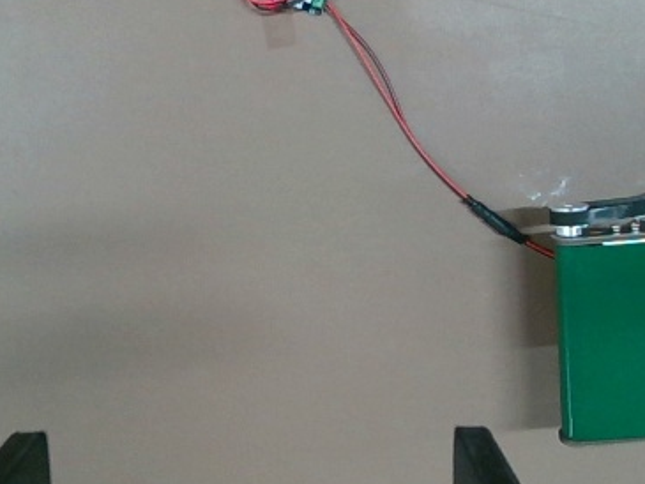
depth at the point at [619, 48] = 0.537 meters
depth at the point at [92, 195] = 0.550 meters
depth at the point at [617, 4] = 0.530 meters
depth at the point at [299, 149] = 0.547 meters
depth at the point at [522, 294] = 0.574 meters
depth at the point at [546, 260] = 0.569 meters
